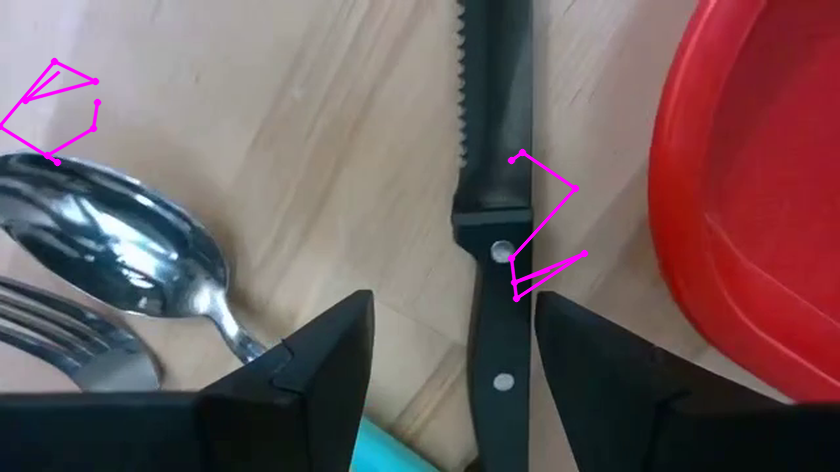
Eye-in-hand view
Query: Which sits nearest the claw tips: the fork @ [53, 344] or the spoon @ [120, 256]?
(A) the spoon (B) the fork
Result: (A) the spoon
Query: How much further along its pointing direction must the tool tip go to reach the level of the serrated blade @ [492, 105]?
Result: 0.009 meters
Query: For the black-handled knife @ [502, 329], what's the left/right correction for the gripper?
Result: 0.011 meters to the right
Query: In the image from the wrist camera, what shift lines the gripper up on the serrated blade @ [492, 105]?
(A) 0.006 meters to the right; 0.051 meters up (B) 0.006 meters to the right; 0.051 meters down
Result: (A) 0.006 meters to the right; 0.051 meters up
